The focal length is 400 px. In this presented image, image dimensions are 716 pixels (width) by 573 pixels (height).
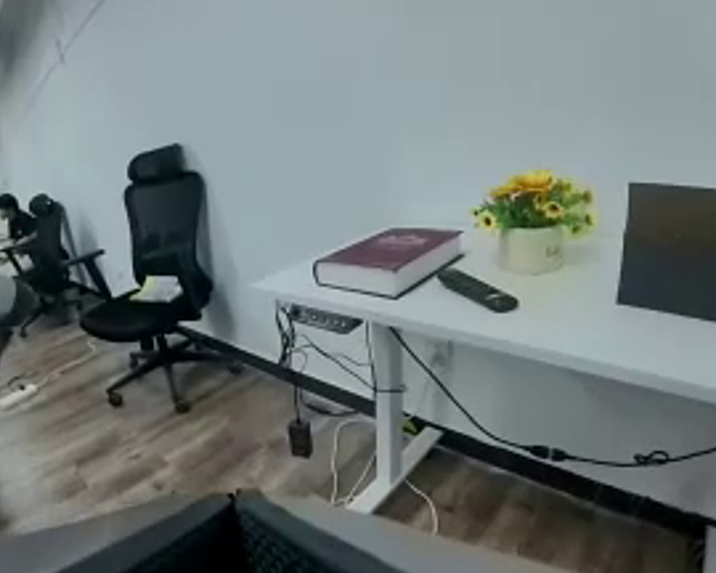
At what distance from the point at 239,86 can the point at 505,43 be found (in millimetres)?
979

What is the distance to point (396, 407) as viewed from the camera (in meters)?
1.068

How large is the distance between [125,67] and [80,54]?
0.706 metres

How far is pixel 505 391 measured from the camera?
3.970ft

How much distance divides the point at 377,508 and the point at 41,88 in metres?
4.063

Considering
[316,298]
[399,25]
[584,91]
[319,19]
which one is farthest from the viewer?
[319,19]

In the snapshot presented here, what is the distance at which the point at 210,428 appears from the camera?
1523 millimetres

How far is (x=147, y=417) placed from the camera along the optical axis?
1562mm

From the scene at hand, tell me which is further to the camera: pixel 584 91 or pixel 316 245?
pixel 316 245

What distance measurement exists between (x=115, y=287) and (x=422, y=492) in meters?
2.794

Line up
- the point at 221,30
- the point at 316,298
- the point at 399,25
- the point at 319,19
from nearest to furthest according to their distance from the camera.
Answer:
the point at 316,298 < the point at 399,25 < the point at 319,19 < the point at 221,30

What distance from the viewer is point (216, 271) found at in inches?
76.01

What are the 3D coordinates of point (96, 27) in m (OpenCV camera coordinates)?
(-1.499, -1.656, 1.879)

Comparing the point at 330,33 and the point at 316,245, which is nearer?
the point at 330,33

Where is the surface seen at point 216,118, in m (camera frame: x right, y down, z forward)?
(-0.573, -0.731, 1.567)

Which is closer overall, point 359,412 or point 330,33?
point 330,33

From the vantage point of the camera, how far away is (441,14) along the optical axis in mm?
964

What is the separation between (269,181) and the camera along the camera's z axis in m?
1.516

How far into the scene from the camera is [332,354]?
1622 mm

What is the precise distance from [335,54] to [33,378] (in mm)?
2405

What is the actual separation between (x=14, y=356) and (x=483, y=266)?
9.923 feet

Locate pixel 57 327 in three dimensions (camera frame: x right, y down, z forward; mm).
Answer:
(-2411, 337, 2637)

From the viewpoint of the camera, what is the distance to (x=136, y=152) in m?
2.024
